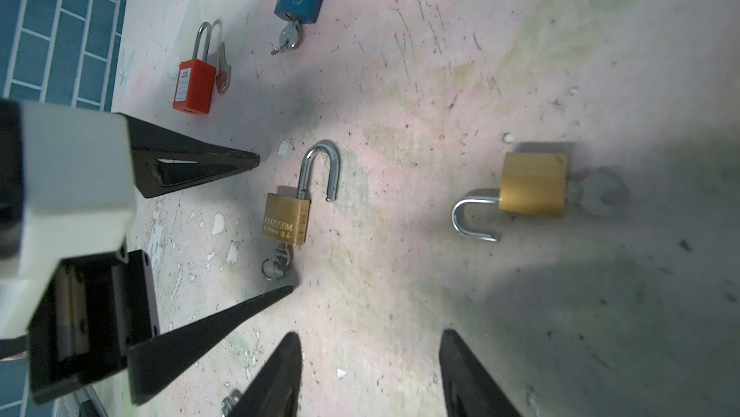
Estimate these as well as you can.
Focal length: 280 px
Input: Say whether the arm needs to shift left or right to align with the red padlock near (195, 84). Answer in a sentence.
Output: Relative to my fingers, the red padlock near (195, 84) is on my left.
Input: How far forward must the end effector still travel before its fingertips draw level with the red padlock near (195, 84) (centimeters)? Answer in a sentence.
Output: The approach-axis offset between the TCP and the red padlock near (195, 84) is 22.2 centimetres.
Input: Please report the up or down distance, in the wrist camera image, between the gripper's pointing line and the red padlock near (195, 84). In centimeters, please. Answer in a sentence.
Output: The gripper's vertical error to the red padlock near (195, 84), expressed in its own frame, is 4.8 centimetres up.
